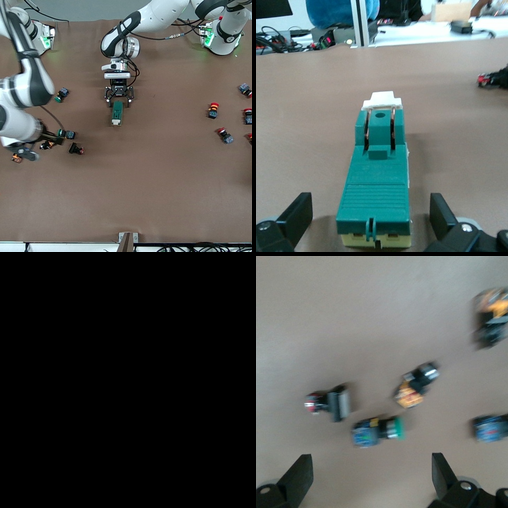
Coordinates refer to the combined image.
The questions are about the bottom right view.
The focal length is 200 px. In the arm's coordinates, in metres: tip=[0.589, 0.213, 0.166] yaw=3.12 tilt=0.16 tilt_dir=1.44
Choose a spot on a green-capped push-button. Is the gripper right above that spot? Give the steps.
Green-capped push-button: pixel (377, 432)
Where the gripper would land: (379, 391)
Error right in the image ≈ -0.005 m
Error up in the image ≈ -0.057 m
Image right, in the arm's axes = (cos(yaw), sin(yaw)) = (cos(3.12), sin(3.12)) = (-1.000, 0.022)
Image up, in the arm's axes = (-sin(yaw), cos(yaw)) = (-0.022, -1.000)
Move = error right × image right + error up × image up = -0.005 × (-1.000, 0.022) + (-0.057) × (-0.022, -1.000) = (0.006, 0.057) m
New position = tip + move = (0.589, 0.213) + (0.006, 0.057) = (0.595, 0.270) m
Length of the move = √(0.006² + 0.057²) = 0.057 m
Lined up (within 0.02 m)? 0.057 ≥ 0.02, so no
